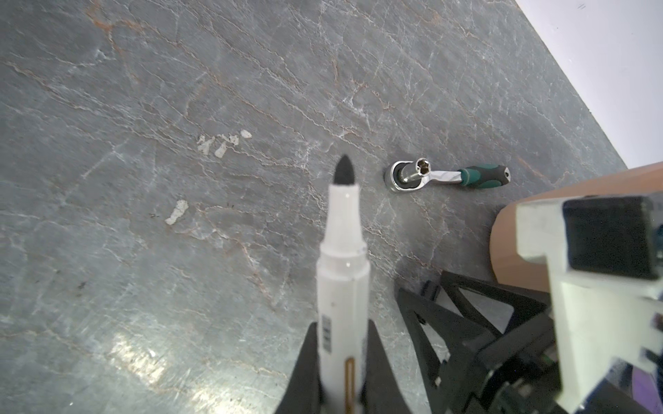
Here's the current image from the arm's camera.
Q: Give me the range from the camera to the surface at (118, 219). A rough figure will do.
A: Approximately 0.14 metres
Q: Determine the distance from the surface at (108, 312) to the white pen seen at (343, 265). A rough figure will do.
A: Approximately 0.16 metres
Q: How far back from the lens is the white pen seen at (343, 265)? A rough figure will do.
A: Approximately 0.05 metres
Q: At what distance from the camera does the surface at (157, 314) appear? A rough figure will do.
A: Approximately 0.14 metres
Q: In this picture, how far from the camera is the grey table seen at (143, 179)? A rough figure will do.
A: Approximately 0.15 metres
